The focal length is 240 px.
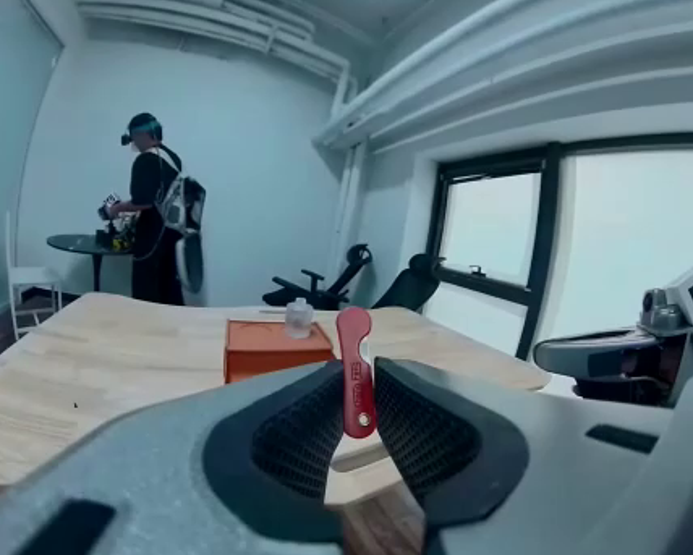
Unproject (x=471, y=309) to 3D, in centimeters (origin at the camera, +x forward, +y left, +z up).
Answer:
(157.0, -84.7, -23.7)

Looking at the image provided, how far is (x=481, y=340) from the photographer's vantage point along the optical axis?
4.899ft

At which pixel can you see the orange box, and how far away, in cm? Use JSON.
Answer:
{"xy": [279, 348], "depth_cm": 51.8}

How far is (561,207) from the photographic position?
1.03 m

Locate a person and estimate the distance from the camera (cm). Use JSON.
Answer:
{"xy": [153, 228], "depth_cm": 125.1}

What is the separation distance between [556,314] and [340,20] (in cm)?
288.6

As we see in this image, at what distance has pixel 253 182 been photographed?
6.947 ft

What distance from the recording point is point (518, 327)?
1.27m

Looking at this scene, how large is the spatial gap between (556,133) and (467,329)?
51.99 inches

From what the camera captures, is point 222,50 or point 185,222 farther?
point 222,50

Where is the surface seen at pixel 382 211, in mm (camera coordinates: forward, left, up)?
(2028, -315, 567)

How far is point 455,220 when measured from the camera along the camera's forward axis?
173.8cm

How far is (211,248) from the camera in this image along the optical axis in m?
2.09

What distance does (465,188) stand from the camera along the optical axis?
1650mm

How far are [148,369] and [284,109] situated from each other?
2.51m

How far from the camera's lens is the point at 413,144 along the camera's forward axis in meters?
1.72

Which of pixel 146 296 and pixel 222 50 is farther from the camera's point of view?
pixel 222 50

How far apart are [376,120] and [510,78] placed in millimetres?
1016

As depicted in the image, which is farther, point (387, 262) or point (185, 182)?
point (387, 262)
